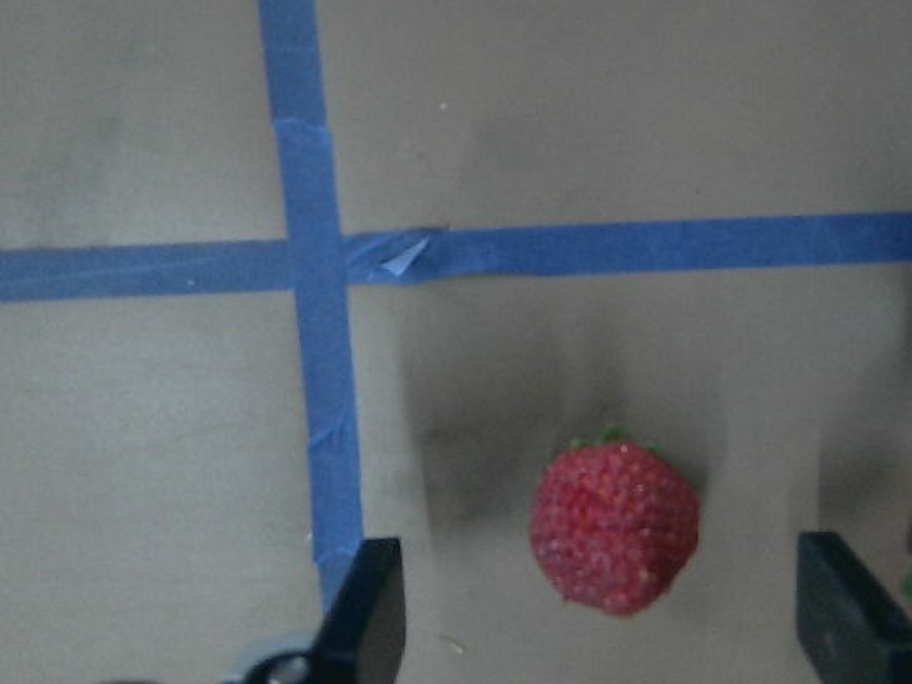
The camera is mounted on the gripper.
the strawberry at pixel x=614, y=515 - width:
3.0 cm
